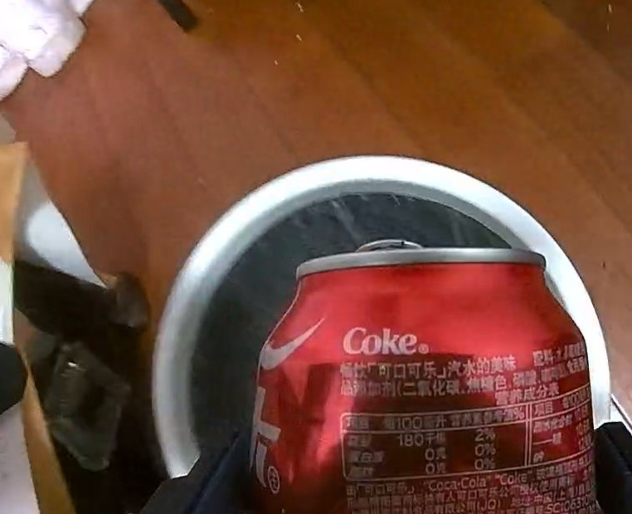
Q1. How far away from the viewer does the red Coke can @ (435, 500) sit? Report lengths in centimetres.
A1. 7.3

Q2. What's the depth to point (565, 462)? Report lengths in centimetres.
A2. 7.7

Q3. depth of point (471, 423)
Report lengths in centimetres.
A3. 7.6

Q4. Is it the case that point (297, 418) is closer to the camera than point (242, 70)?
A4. Yes.

